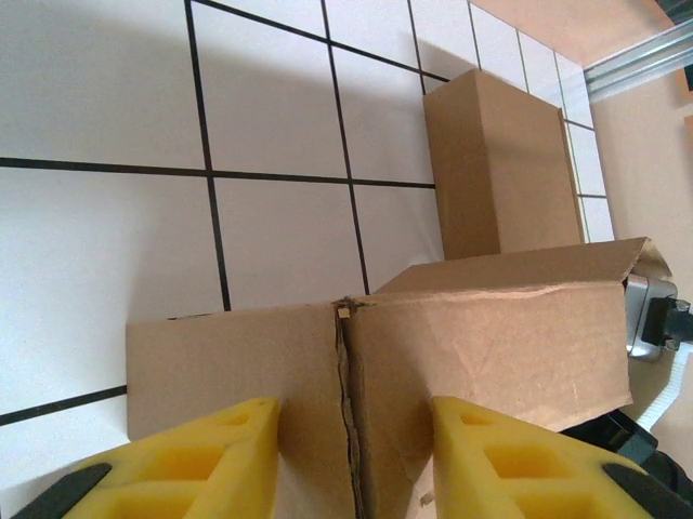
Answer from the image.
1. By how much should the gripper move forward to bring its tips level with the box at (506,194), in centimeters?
24.4
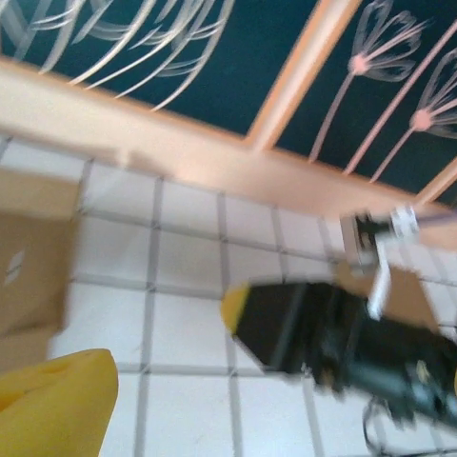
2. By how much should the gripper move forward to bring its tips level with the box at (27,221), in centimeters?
31.9
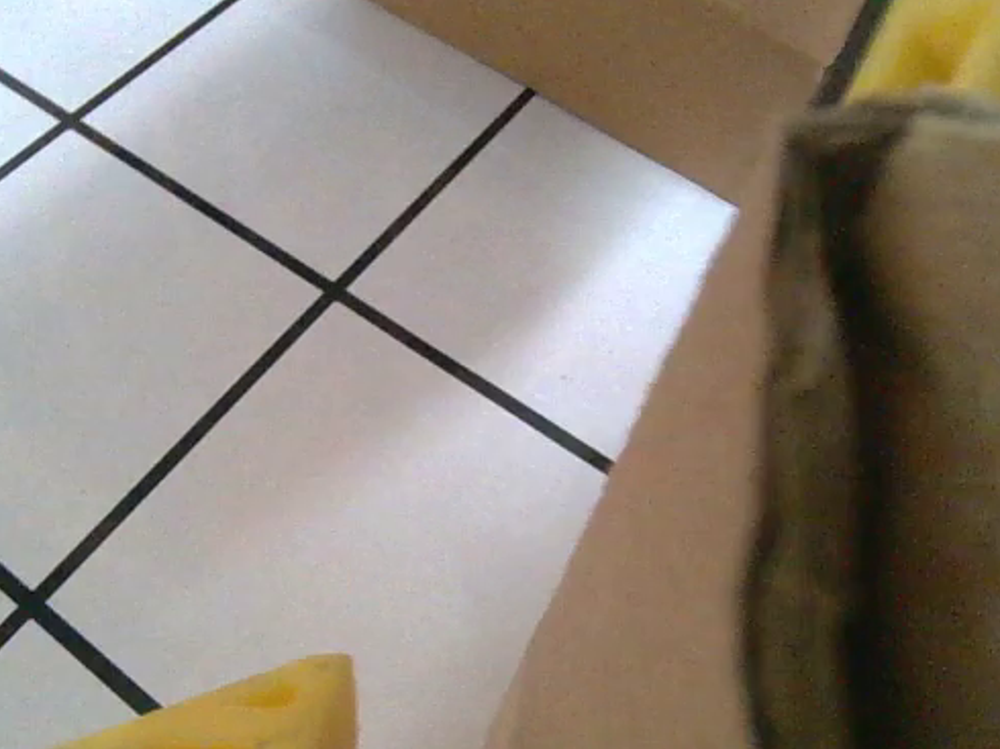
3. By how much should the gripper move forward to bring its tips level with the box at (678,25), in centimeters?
14.6
